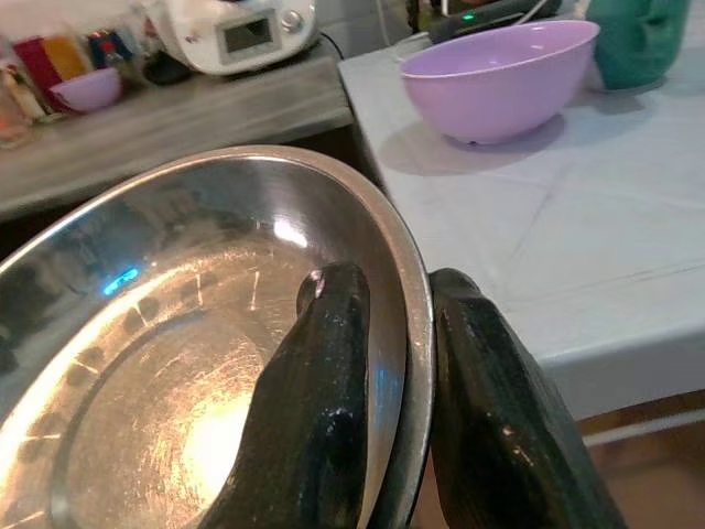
[request] In this picture, how far from the camera is the steel plate at pixel (x=176, y=364)? Measure in cm.
[reply] 15.0 cm.
[request] how far the point at (x=642, y=357) from the steel plate at pixel (x=176, y=364)
Measure in cm.
[reply] 17.1 cm.
[request] Farther one, the point at (x=260, y=46) or the point at (x=25, y=414)?
[reply] The point at (x=260, y=46).
[request] How far does the point at (x=271, y=371) lie from the point of view of this shot? Measure in cm.
[reply] 6.7 cm.
[request] From the viewpoint of this shot, is the point at (x=597, y=289) under 10 cm away?
[reply] Nope.
